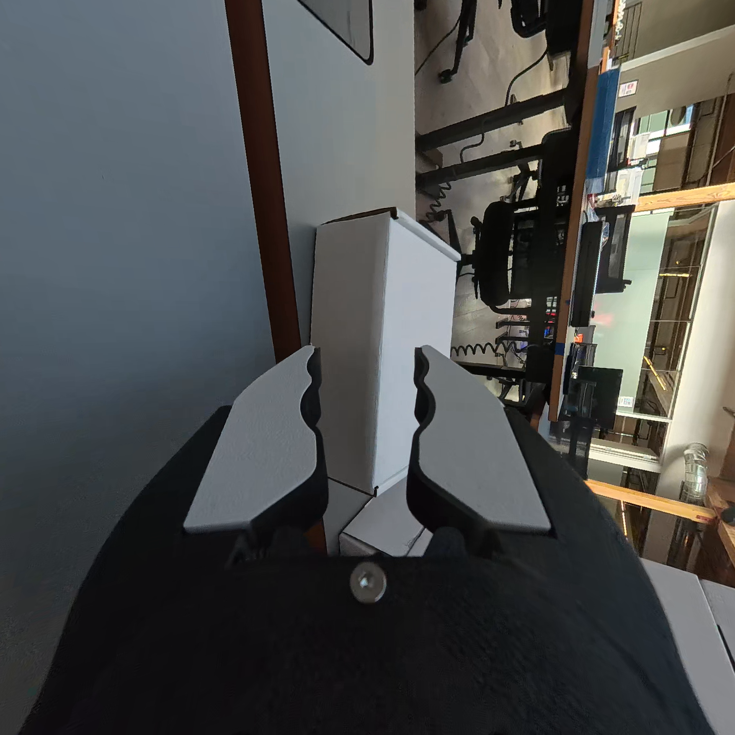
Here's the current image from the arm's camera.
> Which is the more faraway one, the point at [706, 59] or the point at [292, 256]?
point at [706, 59]
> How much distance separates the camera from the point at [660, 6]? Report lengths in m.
4.8
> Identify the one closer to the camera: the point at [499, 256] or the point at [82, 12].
point at [82, 12]
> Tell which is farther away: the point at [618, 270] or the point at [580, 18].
point at [618, 270]
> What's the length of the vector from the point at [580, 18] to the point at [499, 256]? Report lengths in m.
0.8
